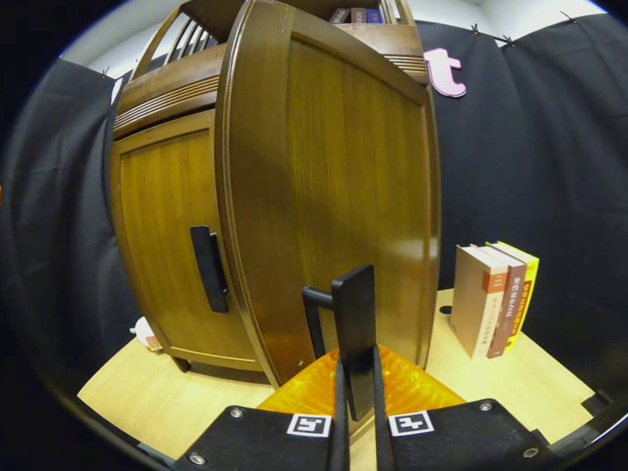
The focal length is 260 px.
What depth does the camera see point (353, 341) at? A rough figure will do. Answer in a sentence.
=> The z-distance from the camera to point (353, 341) is 11 cm.
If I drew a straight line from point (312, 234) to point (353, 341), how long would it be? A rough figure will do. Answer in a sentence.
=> A straight line from point (312, 234) to point (353, 341) would be 7 cm long.
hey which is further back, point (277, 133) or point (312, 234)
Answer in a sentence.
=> Between point (312, 234) and point (277, 133), the one that lies farther from the camera is point (312, 234).
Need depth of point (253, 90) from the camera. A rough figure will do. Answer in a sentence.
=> Point (253, 90) is at a depth of 10 cm.
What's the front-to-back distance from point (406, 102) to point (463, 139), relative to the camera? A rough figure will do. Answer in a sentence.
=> Seen from the camera, point (463, 139) lies further off than point (406, 102) by about 43 cm.
